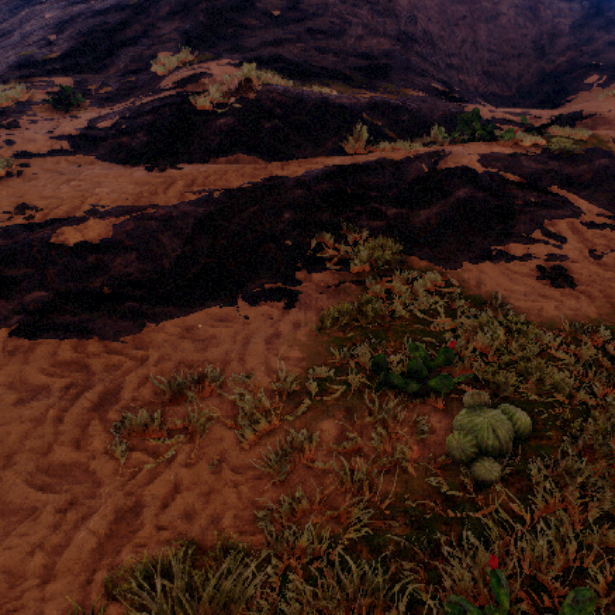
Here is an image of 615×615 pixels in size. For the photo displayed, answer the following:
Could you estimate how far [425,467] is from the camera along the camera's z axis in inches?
103

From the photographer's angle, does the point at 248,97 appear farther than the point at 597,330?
Yes

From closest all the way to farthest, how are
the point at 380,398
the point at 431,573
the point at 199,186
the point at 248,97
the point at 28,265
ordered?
the point at 431,573
the point at 380,398
the point at 28,265
the point at 199,186
the point at 248,97

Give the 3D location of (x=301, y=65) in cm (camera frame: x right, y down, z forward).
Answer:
(-8, -567, 1052)

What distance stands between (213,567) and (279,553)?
30 centimetres

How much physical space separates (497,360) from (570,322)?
44.9 inches

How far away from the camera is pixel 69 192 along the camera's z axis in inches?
253

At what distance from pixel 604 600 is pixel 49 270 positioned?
5425mm

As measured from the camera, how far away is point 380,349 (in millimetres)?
3764

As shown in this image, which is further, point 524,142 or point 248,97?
point 248,97

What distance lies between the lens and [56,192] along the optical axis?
256 inches

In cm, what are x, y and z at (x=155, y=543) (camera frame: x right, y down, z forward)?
(-77, 122, 244)

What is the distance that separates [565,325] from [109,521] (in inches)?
146

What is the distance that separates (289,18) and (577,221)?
9.92 metres

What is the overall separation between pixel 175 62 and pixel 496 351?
1039cm

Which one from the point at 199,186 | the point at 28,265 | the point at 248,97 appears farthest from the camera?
the point at 248,97

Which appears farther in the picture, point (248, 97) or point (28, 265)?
point (248, 97)

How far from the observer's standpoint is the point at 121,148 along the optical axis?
802 cm

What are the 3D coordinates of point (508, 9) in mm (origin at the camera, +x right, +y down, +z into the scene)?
(7053, -10403, 14887)

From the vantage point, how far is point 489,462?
95.6 inches

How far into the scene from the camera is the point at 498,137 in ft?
23.0

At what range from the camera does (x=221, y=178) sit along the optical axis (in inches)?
248

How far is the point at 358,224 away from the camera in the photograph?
5.58 metres
